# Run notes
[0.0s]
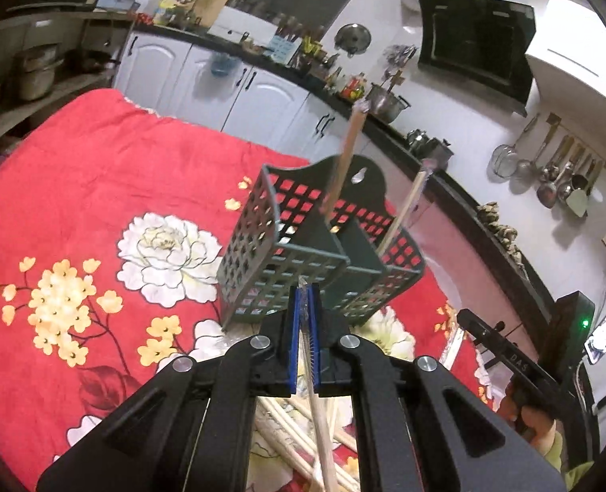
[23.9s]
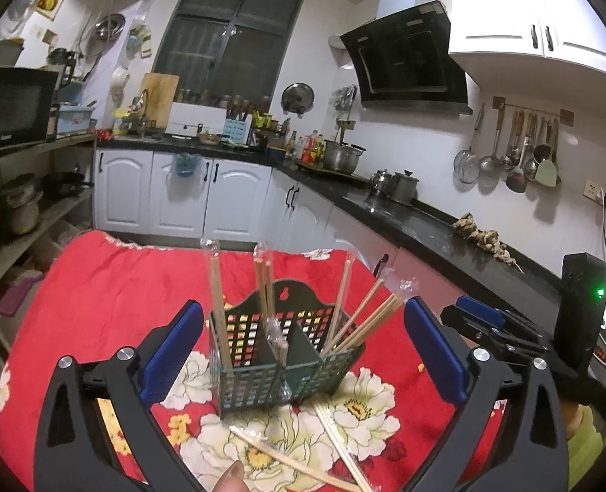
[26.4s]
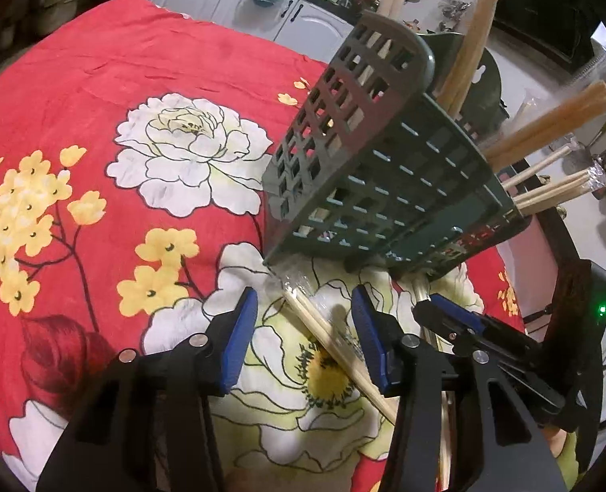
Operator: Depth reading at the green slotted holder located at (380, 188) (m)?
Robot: Maybe 0.096m.
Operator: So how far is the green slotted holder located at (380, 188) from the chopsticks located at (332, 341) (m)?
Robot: Estimated: 0.078m.
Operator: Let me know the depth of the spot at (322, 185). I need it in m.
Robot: The camera is 0.091m from the spot at (322, 185).
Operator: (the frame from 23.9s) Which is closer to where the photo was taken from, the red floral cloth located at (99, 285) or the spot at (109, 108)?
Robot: The red floral cloth located at (99, 285), it seems.
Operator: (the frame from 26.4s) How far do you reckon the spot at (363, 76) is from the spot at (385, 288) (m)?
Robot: Just about 0.131m.
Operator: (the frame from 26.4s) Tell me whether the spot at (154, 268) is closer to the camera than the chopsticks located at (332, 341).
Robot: yes
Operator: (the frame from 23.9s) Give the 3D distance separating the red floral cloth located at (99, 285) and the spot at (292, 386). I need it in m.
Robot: Close to 0.387m.
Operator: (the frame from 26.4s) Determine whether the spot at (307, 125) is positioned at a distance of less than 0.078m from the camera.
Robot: no
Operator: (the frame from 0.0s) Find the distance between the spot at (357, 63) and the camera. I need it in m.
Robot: It's roughly 1.685m from the lens.
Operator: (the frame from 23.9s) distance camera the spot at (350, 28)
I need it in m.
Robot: Around 1.748m.
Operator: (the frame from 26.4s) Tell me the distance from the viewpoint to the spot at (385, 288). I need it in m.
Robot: The depth is 0.162m.
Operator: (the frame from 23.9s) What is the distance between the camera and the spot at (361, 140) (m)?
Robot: The spot at (361, 140) sits about 1.671m away.
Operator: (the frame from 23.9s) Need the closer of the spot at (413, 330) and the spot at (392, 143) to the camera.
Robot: Going with the spot at (413, 330).
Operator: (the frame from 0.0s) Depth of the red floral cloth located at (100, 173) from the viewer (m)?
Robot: I'd say 0.214m.
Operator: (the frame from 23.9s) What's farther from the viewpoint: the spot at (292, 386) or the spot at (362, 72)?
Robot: It's the spot at (362, 72).
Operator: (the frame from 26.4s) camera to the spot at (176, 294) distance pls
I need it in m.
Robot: The camera is 0.094m from the spot at (176, 294).
